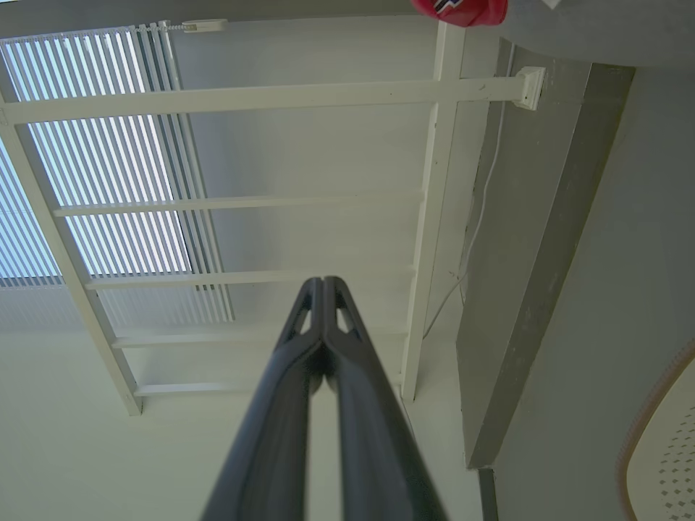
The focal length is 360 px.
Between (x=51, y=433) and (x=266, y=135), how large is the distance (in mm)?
1120

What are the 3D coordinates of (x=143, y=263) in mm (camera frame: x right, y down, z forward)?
(-591, 10, 969)

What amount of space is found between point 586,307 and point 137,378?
116.4cm

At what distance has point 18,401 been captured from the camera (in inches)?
39.74

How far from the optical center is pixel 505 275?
76.5 centimetres

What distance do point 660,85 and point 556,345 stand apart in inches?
18.53

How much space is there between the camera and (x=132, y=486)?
3.120 feet

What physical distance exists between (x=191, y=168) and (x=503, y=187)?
72.2 cm

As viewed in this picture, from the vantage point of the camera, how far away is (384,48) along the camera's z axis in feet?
2.81

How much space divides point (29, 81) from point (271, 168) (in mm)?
583

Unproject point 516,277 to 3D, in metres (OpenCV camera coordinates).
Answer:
(0.350, 0.036, 0.769)

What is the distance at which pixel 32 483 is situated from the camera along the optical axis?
3.047 feet

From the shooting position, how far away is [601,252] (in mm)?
607

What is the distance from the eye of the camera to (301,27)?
0.81m

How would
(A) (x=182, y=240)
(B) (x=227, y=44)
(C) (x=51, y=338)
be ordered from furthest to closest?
(C) (x=51, y=338), (A) (x=182, y=240), (B) (x=227, y=44)

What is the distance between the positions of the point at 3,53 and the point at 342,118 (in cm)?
77.1

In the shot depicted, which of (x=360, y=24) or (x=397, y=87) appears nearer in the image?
(x=397, y=87)

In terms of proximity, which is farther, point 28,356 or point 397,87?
point 28,356

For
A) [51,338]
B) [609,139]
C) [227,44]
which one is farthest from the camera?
[51,338]

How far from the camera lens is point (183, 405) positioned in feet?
3.43

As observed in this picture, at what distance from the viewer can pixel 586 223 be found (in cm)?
63.6

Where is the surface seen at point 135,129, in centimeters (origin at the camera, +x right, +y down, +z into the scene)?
(-49.0, -30.4, 76.5)

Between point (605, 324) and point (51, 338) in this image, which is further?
point (51, 338)
